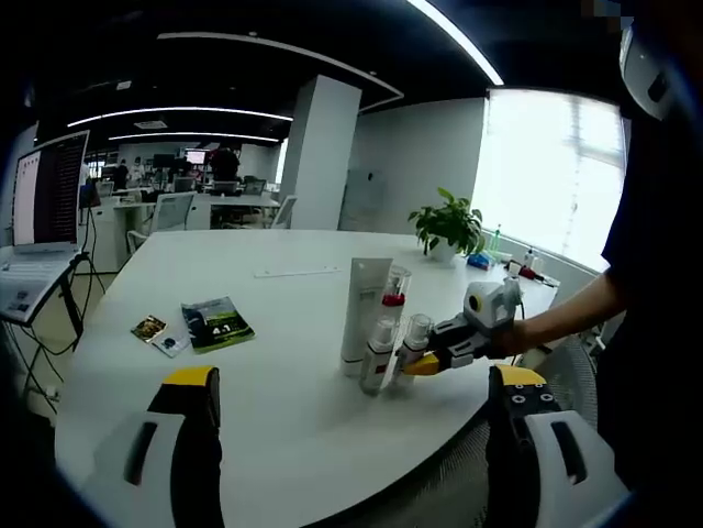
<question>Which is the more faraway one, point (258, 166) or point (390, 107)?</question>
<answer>Of point (258, 166) and point (390, 107), the one sitting further away is point (258, 166).</answer>
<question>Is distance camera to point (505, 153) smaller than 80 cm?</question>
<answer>No.</answer>
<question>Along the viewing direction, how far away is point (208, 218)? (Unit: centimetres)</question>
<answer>Point (208, 218) has a depth from the camera of 203 cm.</answer>
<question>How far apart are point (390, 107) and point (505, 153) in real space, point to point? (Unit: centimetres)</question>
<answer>Point (390, 107) and point (505, 153) are 219 cm apart.</answer>
